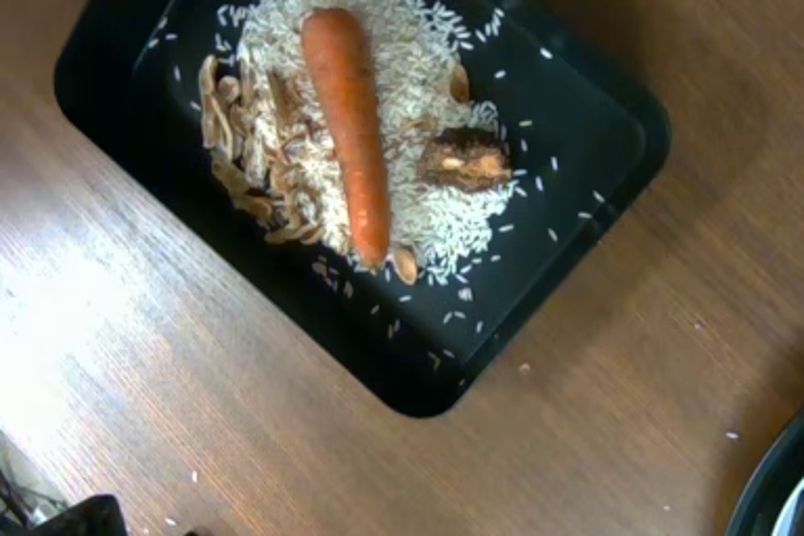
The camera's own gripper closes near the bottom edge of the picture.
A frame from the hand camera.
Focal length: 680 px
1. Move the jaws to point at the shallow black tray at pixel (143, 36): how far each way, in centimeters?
left by 17.8 centimeters and up by 3.3 centimeters
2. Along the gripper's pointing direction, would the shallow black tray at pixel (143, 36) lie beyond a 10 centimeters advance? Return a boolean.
true
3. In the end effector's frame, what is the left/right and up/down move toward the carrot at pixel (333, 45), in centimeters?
left by 6.2 centimeters and up by 3.5 centimeters
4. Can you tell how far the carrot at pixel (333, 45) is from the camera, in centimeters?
approx. 31.9 centimeters
